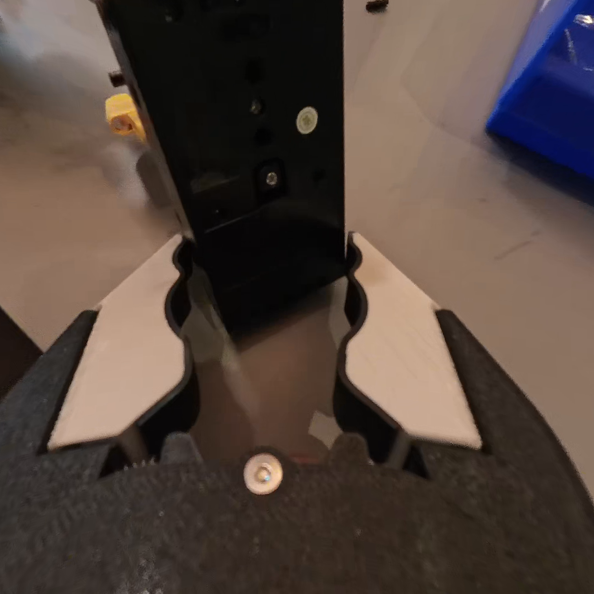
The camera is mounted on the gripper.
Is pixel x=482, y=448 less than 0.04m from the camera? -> no
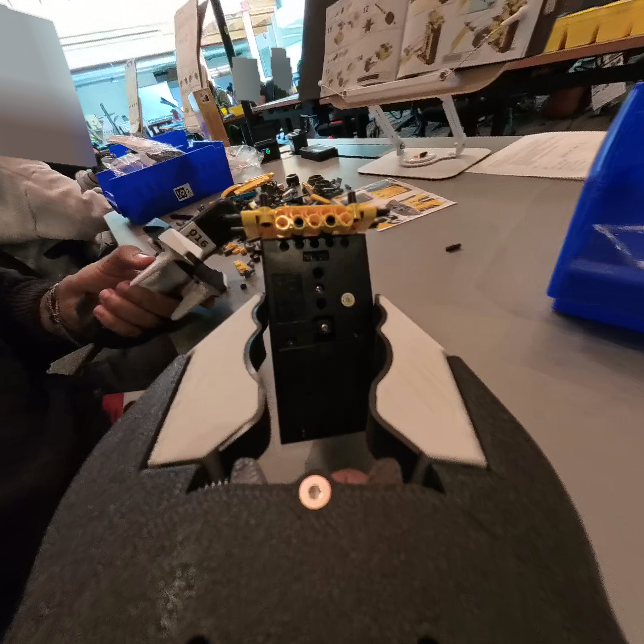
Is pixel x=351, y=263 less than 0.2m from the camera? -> yes
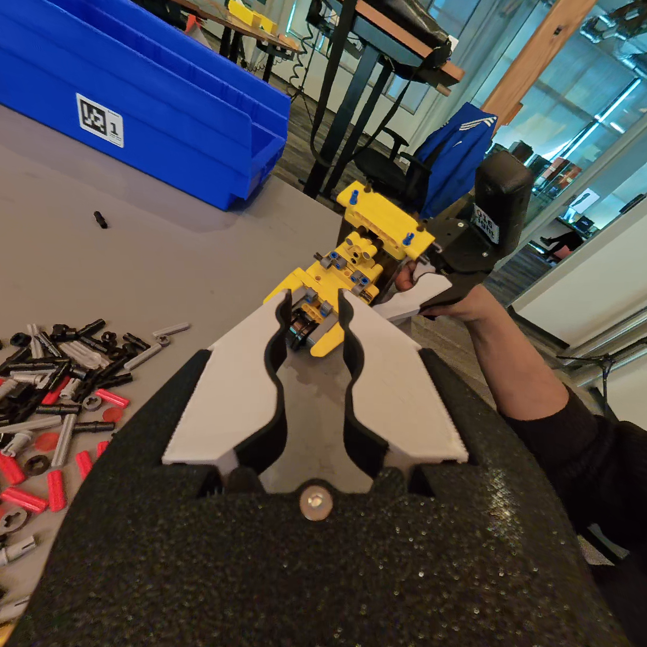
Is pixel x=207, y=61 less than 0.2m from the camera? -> no
